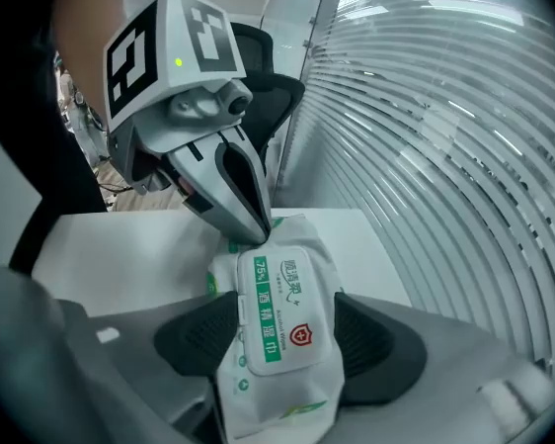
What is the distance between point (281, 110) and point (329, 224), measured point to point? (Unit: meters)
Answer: 0.439
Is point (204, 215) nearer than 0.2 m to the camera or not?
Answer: yes
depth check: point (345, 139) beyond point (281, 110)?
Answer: no
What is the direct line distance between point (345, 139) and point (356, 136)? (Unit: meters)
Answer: 0.045
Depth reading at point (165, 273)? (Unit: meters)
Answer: 0.147
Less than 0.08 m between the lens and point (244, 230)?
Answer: no
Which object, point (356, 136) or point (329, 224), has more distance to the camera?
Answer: point (356, 136)
